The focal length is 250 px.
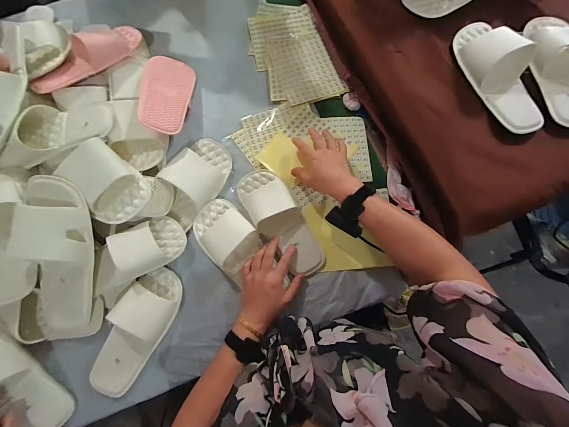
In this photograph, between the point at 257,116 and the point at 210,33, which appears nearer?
the point at 257,116

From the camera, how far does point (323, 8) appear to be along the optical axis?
0.573 meters

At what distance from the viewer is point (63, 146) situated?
18.43 inches

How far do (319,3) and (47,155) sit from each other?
2.124ft

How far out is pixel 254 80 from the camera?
61.1 centimetres

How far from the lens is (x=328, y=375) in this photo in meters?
0.294

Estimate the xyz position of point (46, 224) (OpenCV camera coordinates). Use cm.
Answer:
(-42.5, 2.0, 45.3)

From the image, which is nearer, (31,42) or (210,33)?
(31,42)

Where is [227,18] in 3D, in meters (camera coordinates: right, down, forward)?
(-0.146, -0.495, 0.645)

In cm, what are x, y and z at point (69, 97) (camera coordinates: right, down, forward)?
(-43.3, -23.3, 51.1)

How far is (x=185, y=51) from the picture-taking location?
0.617m

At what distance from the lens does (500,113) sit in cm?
46.1

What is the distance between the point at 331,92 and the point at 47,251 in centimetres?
65.6

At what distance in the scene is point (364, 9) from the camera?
0.520 m

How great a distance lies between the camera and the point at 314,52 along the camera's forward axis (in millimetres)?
611

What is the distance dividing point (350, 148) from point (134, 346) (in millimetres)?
573

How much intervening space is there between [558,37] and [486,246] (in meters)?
0.934

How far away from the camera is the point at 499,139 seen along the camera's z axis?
1.484 feet

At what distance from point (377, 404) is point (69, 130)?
63.4cm

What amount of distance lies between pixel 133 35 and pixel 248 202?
44.5 centimetres

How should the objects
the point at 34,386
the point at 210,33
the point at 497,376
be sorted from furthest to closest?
the point at 210,33
the point at 34,386
the point at 497,376

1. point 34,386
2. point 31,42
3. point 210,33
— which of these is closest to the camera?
point 34,386
